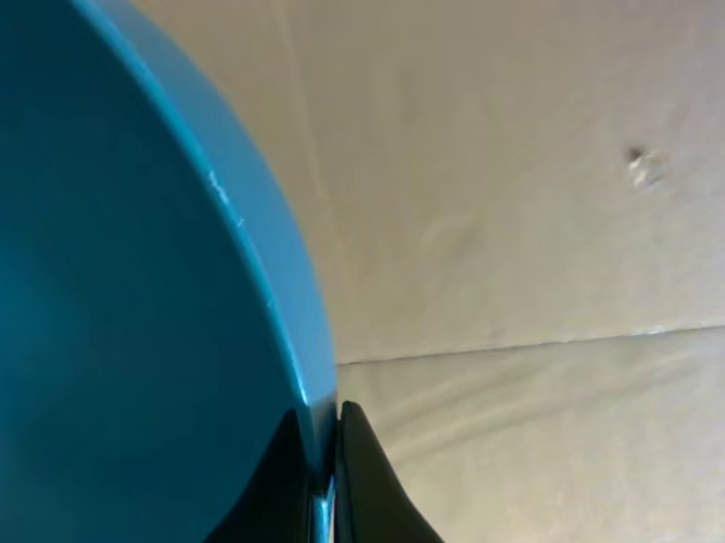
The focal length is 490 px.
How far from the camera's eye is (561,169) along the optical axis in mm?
321

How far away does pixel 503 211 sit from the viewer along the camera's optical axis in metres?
0.337

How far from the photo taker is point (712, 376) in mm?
343

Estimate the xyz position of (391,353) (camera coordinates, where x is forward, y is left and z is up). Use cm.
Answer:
(39.0, -2.2, -6.5)

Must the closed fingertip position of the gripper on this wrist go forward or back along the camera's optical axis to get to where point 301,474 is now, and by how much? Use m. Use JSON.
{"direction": "back", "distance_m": 0.024}

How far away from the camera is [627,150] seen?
1.019ft

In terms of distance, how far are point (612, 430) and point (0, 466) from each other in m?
0.374

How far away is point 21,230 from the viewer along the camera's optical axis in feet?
0.453

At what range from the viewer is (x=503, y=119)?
0.319 metres

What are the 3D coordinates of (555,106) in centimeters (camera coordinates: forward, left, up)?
(31.1, -11.6, 10.1)

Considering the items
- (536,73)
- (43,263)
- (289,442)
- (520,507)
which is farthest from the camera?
(520,507)

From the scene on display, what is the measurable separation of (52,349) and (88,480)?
0.045 metres

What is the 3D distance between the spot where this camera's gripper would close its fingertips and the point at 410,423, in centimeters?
33.1

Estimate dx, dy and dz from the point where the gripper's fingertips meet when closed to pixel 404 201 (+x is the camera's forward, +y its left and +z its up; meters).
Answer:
(0.254, -0.039, 0.084)

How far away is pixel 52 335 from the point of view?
0.143m

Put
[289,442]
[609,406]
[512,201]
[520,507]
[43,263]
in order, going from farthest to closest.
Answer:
[520,507], [609,406], [512,201], [43,263], [289,442]

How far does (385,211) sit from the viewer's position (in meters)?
0.353

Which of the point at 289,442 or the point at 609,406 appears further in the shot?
the point at 609,406

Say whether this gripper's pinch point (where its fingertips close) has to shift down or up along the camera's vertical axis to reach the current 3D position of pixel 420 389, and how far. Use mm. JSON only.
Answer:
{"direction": "down", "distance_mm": 60}

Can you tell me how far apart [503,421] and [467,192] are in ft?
0.591

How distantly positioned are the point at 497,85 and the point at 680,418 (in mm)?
257

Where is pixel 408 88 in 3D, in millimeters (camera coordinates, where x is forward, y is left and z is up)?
(324, -29, 120)

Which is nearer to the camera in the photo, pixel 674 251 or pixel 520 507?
pixel 674 251

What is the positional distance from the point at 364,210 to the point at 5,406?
25.4 centimetres

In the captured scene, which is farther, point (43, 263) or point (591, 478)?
point (591, 478)

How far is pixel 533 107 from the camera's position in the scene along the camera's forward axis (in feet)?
1.030
